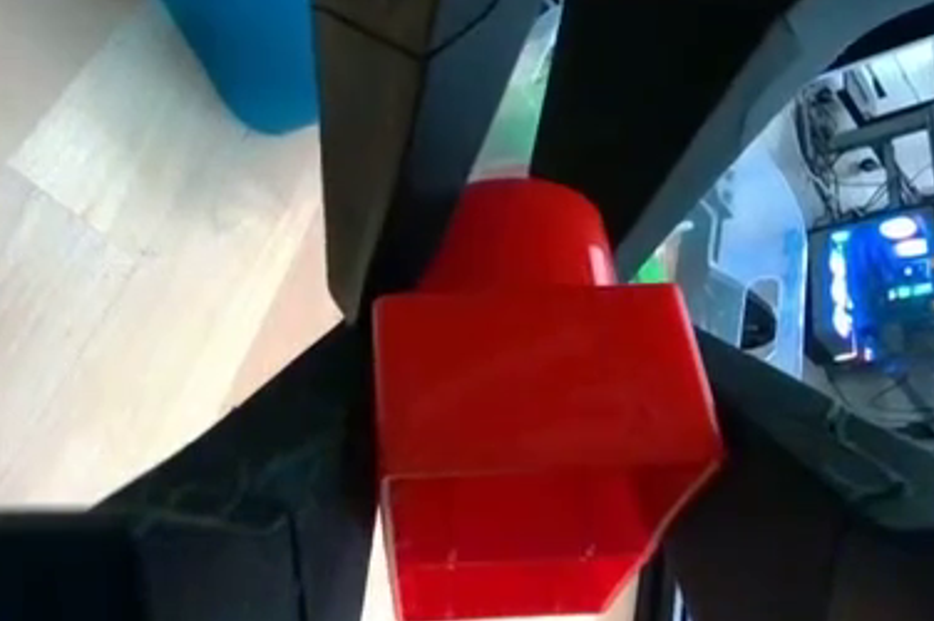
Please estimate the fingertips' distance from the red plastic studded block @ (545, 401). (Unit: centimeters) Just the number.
3.4
